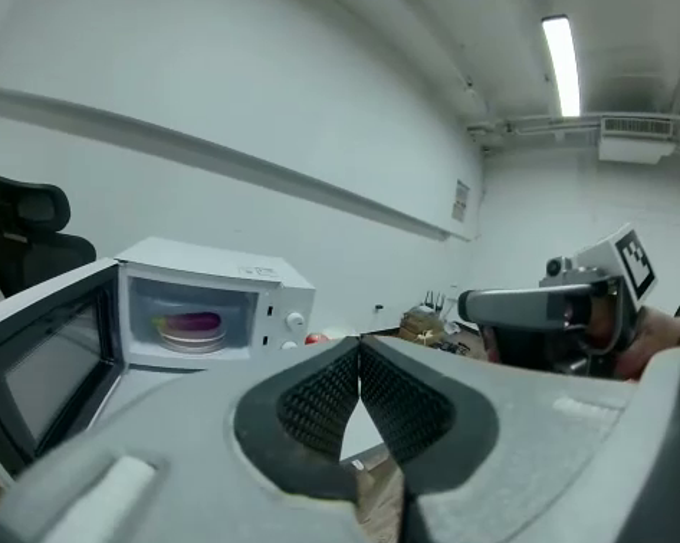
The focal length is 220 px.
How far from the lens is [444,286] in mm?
3132

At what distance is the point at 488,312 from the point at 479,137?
370.3cm

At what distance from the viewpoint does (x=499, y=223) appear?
2.843 meters

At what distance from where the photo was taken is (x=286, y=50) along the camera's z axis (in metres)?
1.049

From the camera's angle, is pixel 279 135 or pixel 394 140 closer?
pixel 279 135

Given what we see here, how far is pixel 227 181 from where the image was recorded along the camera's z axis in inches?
52.34

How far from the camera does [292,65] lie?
1.114 meters

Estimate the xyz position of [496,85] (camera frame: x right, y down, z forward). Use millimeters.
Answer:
(1865, -2178, 1598)

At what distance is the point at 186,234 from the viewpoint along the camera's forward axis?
1.308 metres

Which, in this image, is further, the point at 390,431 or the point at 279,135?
the point at 279,135

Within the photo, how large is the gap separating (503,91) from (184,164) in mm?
3423

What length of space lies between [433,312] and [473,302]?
9.328 ft

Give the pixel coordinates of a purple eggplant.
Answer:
[193,323]

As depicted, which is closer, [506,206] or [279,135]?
[279,135]

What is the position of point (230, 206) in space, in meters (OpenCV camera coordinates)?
(-0.767, -0.429, 1.398)

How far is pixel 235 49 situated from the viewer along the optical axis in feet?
2.938

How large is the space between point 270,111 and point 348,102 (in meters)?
0.671

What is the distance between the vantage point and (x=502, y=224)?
110.35 inches
